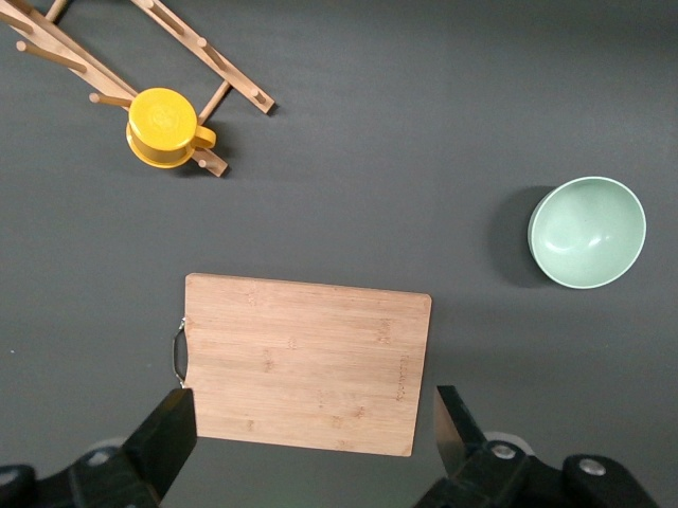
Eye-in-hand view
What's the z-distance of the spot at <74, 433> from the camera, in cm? 60.6 centimeters
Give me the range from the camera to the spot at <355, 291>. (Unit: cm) 54.9 centimeters
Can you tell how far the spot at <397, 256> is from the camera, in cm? 55.2 centimeters
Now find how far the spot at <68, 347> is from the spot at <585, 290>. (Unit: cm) 72.9 centimeters
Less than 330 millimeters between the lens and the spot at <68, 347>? No
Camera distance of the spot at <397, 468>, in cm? 60.2 centimeters
